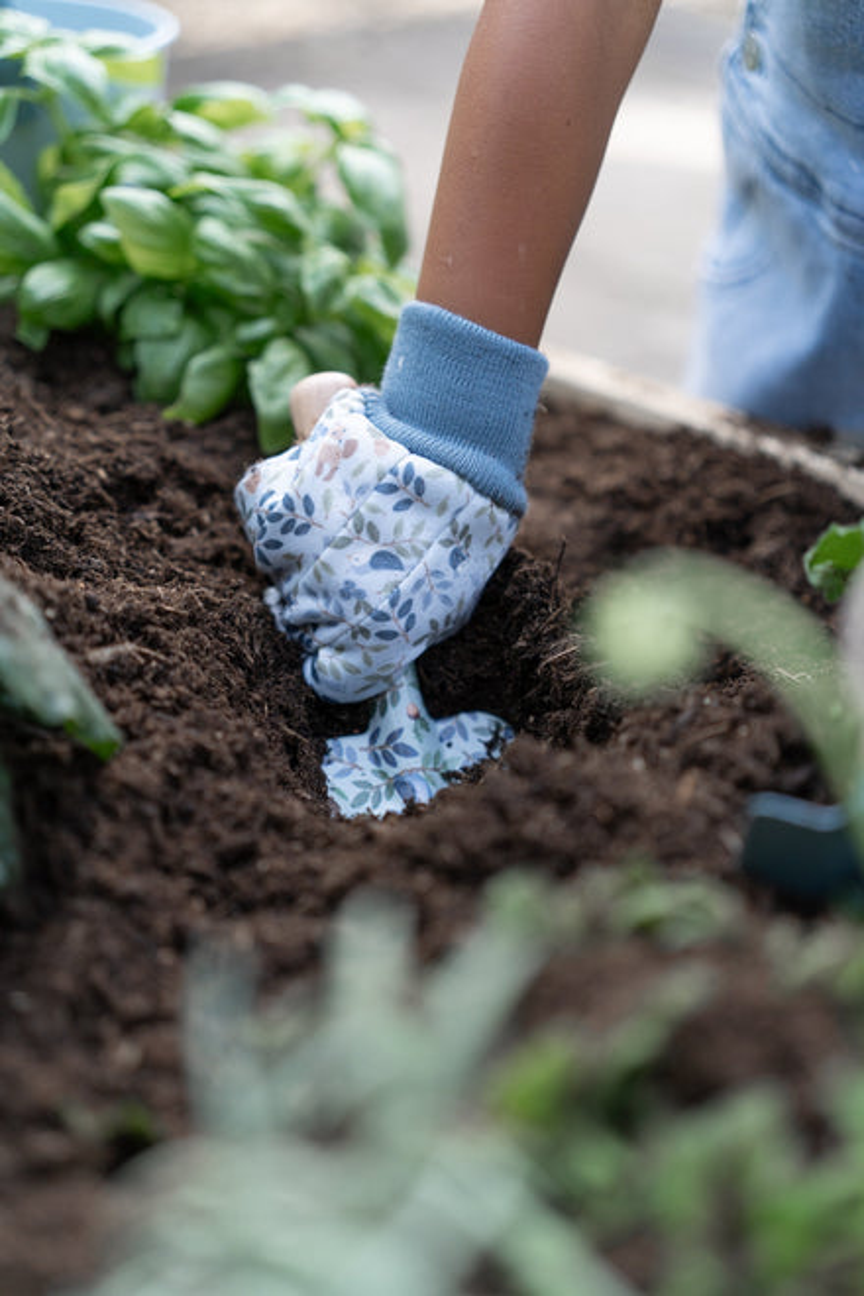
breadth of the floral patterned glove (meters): 0.08
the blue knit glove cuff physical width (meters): 0.07
